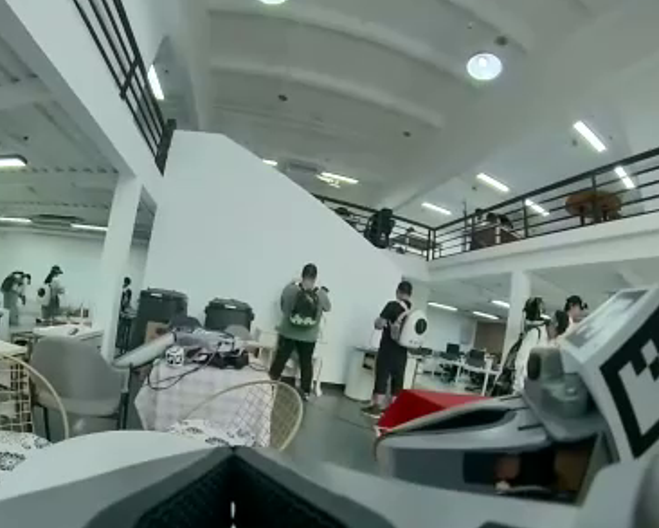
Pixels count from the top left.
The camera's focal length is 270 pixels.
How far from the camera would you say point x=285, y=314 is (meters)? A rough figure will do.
About 3.4m
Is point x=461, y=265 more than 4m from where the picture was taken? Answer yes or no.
Yes
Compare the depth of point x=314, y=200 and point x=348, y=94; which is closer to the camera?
Point x=314, y=200
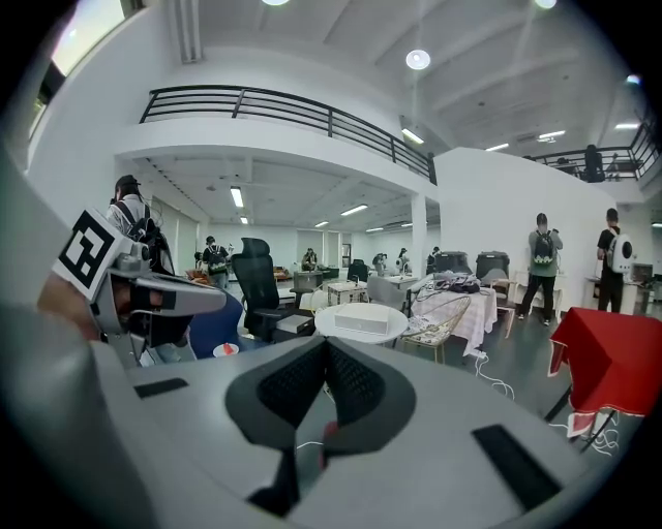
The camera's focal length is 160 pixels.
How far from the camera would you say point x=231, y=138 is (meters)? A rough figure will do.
About 1.4m
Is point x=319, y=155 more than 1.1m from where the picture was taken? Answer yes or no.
Yes
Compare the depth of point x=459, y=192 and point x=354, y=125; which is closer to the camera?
Point x=354, y=125
